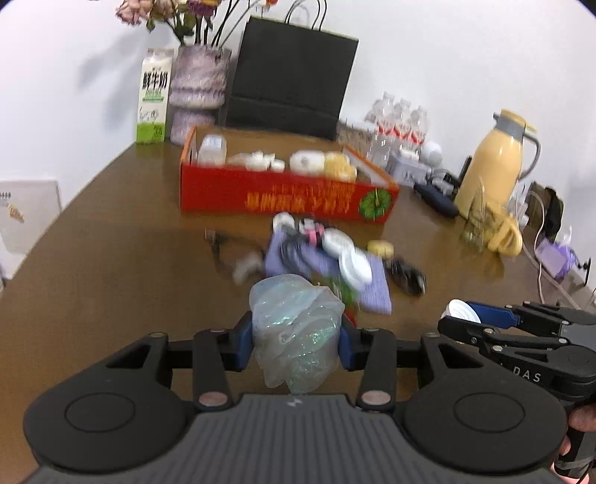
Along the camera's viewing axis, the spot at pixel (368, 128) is 61.9 cm out.
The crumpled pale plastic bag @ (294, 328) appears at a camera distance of 12.4 cm.
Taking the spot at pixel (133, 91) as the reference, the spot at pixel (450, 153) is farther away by 24.6 cm.
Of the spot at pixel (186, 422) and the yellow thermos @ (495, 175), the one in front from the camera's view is the spot at pixel (186, 422).
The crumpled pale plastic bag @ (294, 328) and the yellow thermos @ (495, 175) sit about 66.5 cm from each other.
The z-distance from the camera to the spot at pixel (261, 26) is 45.0 cm.
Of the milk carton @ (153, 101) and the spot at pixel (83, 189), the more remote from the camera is the milk carton @ (153, 101).
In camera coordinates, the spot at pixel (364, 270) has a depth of 28.1 cm.
